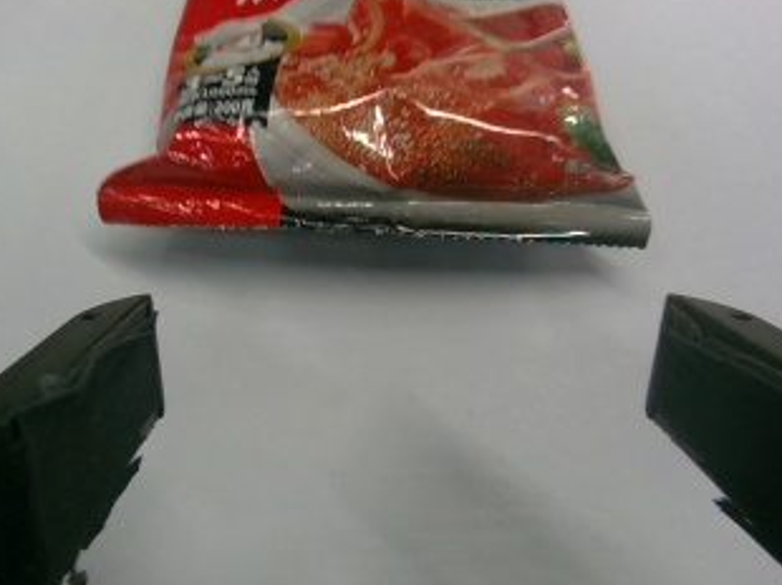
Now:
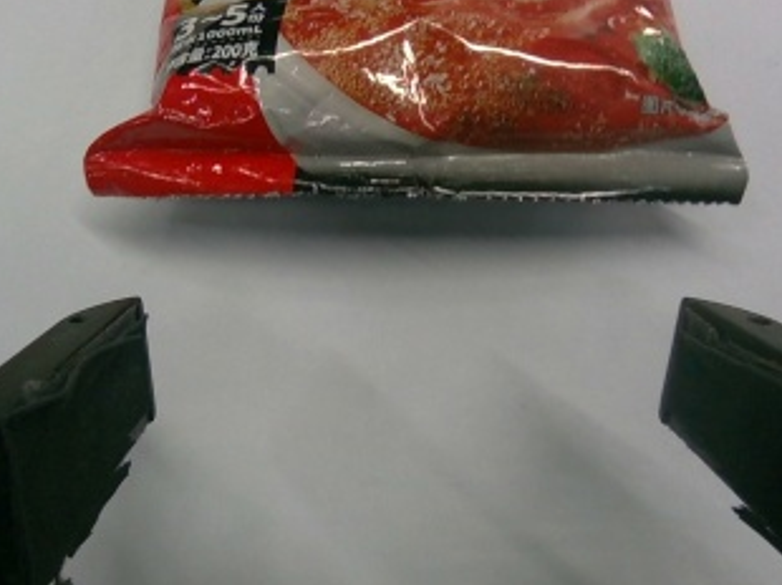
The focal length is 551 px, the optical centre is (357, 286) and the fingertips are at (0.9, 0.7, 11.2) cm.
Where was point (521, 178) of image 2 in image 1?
[470, 221]
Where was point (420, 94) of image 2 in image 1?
[387, 150]
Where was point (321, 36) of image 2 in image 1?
[307, 98]
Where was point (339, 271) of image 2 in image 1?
[314, 296]
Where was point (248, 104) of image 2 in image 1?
[244, 152]
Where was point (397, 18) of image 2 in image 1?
[370, 87]
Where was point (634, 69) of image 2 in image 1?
[559, 137]
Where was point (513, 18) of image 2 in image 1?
[464, 92]
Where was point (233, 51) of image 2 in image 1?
[232, 107]
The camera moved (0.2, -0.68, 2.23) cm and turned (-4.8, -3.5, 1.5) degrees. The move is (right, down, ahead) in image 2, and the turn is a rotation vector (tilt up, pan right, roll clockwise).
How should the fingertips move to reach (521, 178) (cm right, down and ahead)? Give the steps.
In image 1: (470, 221)
Lens distortion: small, but the point shifts too little to triangulate reliably
Depth by eye ~ 12.7 cm
Right of the camera = (x - centre x) * depth / focal length = (521 - 357) * 12.7 / 551 = 3.8 cm
Down from the camera = (y - centre y) * depth / focal length = (178 - 286) * 12.7 / 551 = -2.5 cm
From the fingertips = (right, down, depth) - fingertips = (3.8, -2.5, 12.7) - (0.9, 0.7, 11.2) = (2.9, -3.2, 1.5) cm
Between the fingers? no
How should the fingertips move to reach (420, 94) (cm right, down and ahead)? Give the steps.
In image 1: (387, 150)
Lens distortion: small
Without the rotation = (387, 150) rotated by (4.8, 3.5, -1.5) degrees = (418, 98)
Parallax in y = 98 - 94 = 4 px, too small to triangulate
Depth by eye ~ 12.6 cm
Right of the camera = (x - centre x) * depth / focal length = (420 - 357) * 12.6 / 551 = 1.4 cm
Down from the camera = (y - centre y) * depth / focal length = (94 - 286) * 12.6 / 551 = -4.4 cm
From the fingertips = (right, down, depth) - fingertips = (1.4, -4.4, 12.6) - (0.9, 0.7, 11.2) = (0.5, -5.1, 1.4) cm
Between the fingers? no
